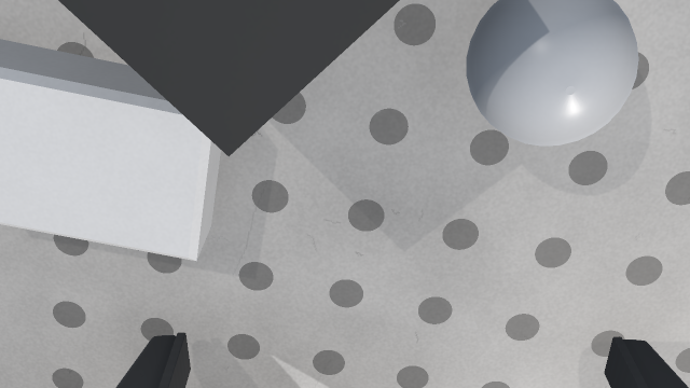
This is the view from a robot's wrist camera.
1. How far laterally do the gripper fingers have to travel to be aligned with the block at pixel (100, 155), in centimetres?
left 5.4 centimetres
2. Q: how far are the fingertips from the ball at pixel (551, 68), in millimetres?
75 millimetres
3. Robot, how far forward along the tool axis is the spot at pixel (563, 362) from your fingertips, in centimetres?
0.5 centimetres
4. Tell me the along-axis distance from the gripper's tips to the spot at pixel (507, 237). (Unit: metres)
0.007 metres
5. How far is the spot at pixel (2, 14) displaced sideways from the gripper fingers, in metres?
left 0.074 metres
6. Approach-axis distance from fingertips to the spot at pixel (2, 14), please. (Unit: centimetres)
1.1 centimetres
